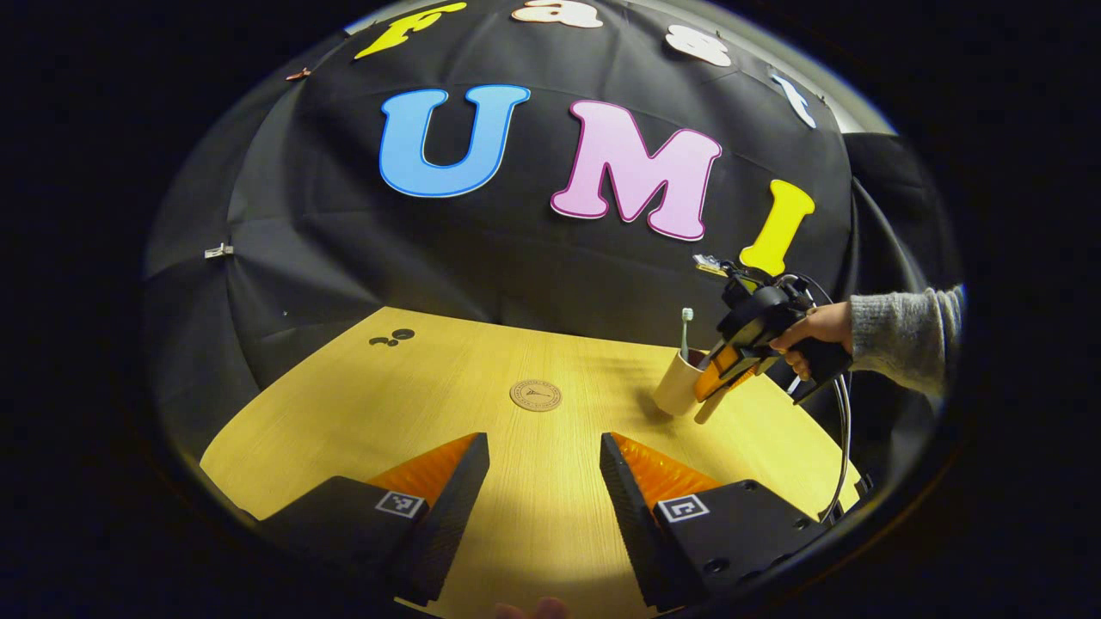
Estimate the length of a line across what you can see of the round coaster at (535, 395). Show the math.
Real span: about 9.2 cm
Opposite edges: (510, 395), (562, 395)
Span in pixels = 562 - 510 = 52 px
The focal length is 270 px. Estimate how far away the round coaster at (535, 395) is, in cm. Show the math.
Depth = focal length * real span / span in pixels = 270 * 9.2 / 52 = 47.8 cm
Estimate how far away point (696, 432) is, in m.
0.39
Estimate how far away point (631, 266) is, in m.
0.60
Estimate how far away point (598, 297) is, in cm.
65.3
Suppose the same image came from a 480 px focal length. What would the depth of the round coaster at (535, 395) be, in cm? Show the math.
Depth = focal length * real span / span in pixels = 480 * 9.2 / 52 = 84.9 cm
